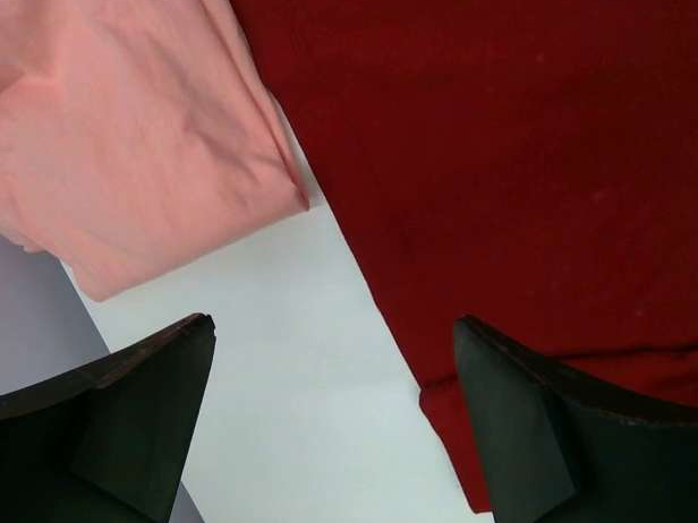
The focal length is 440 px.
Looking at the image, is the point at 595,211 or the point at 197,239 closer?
the point at 595,211

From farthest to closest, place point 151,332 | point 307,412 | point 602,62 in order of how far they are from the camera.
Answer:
point 151,332 > point 307,412 > point 602,62

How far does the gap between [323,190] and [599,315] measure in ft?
0.510

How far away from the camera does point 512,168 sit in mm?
209

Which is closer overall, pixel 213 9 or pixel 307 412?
pixel 213 9

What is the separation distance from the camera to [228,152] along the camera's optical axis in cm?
23.8

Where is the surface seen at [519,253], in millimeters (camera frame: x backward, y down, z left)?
(-220, -4, -85)

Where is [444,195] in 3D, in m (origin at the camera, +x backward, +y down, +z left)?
(-0.225, -0.033, -0.048)

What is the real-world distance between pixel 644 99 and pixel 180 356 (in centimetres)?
20.1

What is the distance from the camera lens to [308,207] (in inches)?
9.67

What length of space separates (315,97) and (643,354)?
207 millimetres

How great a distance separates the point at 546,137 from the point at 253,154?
0.147 metres

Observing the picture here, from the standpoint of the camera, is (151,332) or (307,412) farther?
(151,332)

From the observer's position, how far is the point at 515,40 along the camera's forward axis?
0.191 metres

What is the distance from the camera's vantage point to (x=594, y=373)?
0.221 m

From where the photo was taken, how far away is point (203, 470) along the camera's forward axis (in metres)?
0.382

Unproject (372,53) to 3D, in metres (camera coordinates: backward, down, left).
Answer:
(-0.215, -0.100, -0.011)

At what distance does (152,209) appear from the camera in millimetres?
256

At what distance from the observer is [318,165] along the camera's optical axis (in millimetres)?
245

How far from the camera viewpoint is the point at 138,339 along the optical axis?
0.356 m

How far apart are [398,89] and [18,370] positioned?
35.5 cm

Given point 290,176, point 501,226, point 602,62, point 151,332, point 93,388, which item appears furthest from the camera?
point 151,332

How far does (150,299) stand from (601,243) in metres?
0.301
